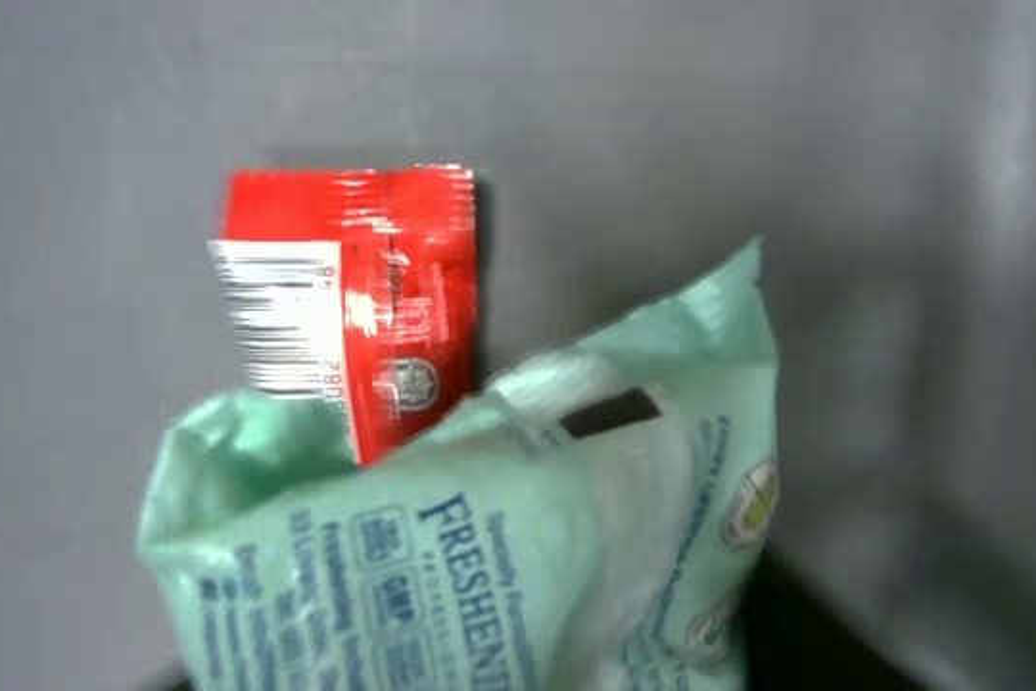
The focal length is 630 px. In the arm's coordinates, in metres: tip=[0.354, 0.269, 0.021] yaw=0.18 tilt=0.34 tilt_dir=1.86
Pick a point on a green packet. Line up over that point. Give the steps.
Green packet: at (528, 557)
Going straight down, the gripper lands at: (561, 491)
Offset right in the picture ≈ -0.001 m
Offset up in the picture ≈ 0.017 m (measured in the arm's xy plane; from this camera angle, the point appears below the landing spot)
Picture right, in the arm's axes = (cos(yaw), sin(yaw)) = (cos(0.18), sin(0.18)) = (0.984, 0.179)
Picture up, in the arm's axes = (-sin(yaw), cos(yaw)) = (-0.179, 0.984)
Move = offset right × picture right + offset up × picture up = -0.001 × (0.984, 0.179) + 0.017 × (-0.179, 0.984) = (-0.004, 0.017) m
Goal = tip + move = (0.354, 0.269) + (-0.004, 0.017) = (0.350, 0.286) m
Distance to move = √((-0.004)² + 0.017²) = 0.017 m
Already lined up (within 0.02 m)? 0.017 < 0.02, so yes
